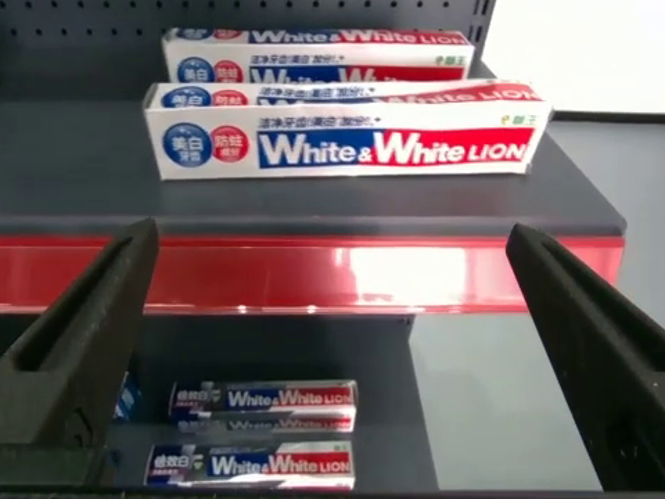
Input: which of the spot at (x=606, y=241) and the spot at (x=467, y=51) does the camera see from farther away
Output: spot at (x=467, y=51)
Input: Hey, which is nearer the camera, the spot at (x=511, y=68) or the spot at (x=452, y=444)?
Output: spot at (x=452, y=444)
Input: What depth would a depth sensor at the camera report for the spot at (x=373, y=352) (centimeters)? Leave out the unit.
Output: 66.0
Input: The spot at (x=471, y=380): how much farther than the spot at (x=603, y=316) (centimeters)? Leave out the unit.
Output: 109.9
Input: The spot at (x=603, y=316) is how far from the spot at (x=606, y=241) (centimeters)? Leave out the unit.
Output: 16.1
